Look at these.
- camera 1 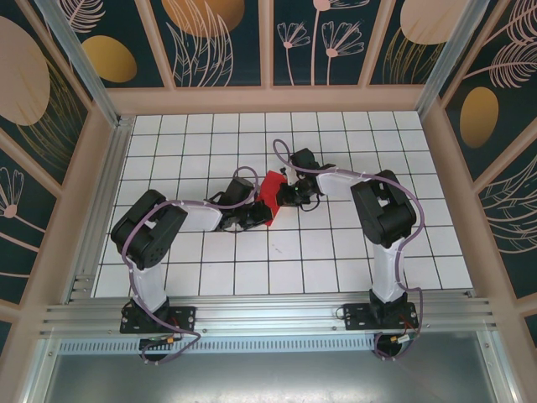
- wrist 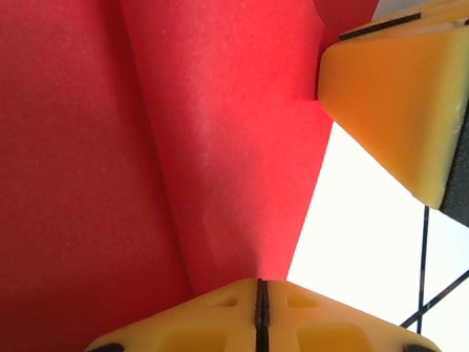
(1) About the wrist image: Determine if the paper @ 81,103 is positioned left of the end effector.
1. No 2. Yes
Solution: 2
